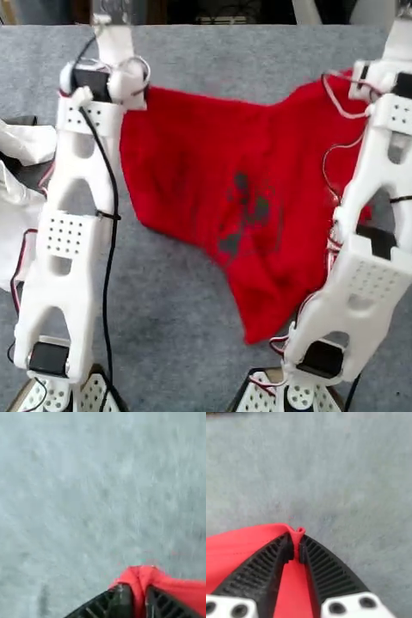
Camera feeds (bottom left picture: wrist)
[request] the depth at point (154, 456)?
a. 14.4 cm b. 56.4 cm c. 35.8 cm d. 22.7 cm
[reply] d
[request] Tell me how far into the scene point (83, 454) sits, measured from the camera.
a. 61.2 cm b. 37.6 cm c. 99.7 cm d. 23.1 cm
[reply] d
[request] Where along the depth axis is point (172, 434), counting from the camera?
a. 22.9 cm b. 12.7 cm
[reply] a
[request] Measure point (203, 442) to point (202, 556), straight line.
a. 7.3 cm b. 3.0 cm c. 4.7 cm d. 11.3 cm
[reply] a
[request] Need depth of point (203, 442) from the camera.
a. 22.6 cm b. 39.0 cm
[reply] a
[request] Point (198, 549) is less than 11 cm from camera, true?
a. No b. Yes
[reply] a
